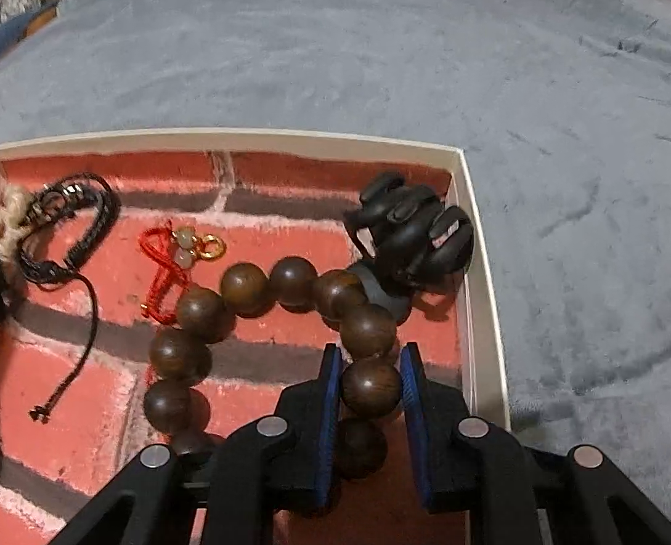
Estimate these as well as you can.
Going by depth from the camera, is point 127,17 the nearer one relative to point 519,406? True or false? false
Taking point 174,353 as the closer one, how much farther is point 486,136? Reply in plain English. Roughly 111 mm farther from the camera.
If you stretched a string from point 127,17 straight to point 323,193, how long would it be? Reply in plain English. About 574 mm, straight-line.
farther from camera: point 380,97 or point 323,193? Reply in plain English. The farther one is point 380,97.
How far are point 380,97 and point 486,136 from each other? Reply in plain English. They're about 81 mm apart.
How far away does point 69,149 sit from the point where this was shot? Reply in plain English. The camera is 185 mm from point 69,149.
